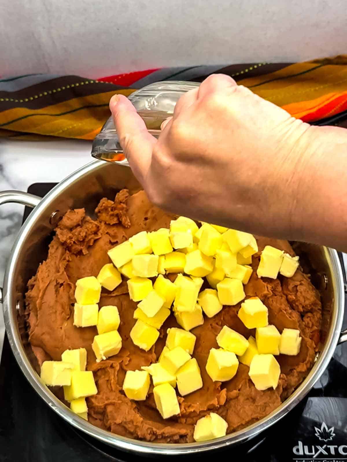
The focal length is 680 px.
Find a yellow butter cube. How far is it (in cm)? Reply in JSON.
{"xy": [185, 294], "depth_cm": 54.1}
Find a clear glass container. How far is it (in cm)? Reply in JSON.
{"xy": [148, 110], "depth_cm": 50.7}
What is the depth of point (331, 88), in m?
0.677
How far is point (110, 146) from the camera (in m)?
0.495
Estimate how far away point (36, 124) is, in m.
0.662
